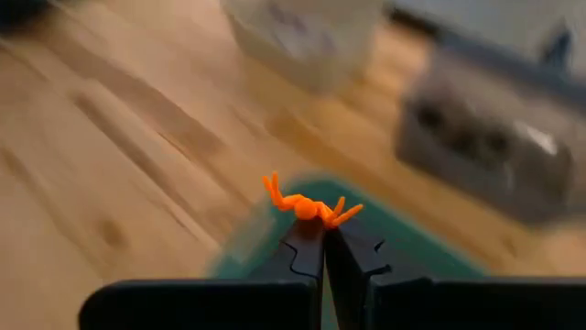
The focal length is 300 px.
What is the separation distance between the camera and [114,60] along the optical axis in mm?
446

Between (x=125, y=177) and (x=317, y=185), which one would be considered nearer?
(x=317, y=185)

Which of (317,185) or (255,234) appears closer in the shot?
(317,185)

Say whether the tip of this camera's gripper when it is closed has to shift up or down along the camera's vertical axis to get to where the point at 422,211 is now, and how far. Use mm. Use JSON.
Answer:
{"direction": "down", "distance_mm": 29}

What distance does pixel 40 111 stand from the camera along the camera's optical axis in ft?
1.313

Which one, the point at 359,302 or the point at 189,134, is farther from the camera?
the point at 189,134

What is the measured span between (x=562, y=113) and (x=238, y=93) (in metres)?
0.389

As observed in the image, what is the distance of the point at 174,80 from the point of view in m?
0.419

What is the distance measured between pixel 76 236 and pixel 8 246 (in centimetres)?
7.0

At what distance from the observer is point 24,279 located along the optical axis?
0.289 m

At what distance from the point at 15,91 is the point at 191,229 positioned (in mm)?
362

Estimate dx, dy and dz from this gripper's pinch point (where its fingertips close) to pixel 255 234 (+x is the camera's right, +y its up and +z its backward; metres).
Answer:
(-0.054, -0.051, -0.192)

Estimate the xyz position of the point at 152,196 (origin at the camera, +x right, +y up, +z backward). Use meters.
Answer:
(-0.162, -0.035, -0.328)

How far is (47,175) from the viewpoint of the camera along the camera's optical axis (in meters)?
0.348

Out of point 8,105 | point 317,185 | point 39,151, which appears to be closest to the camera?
point 317,185

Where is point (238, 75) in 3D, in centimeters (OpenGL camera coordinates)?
(-8.5, 12.6, -41.7)

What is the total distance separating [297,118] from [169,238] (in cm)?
19.9

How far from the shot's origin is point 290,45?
0.433m

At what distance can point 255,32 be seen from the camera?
0.374 meters

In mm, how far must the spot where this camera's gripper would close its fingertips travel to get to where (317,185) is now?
141

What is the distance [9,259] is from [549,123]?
0.606 m

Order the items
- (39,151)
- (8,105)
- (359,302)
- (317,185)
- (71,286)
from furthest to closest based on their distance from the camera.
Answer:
(8,105)
(39,151)
(71,286)
(317,185)
(359,302)

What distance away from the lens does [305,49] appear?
0.429 metres

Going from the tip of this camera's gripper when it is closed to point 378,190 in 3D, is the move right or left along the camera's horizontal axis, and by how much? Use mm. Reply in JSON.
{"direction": "right", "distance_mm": 75}

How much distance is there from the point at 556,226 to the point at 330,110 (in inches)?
10.41

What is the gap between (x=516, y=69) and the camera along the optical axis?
361 mm

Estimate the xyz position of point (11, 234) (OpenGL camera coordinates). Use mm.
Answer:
(-306, -73, -313)
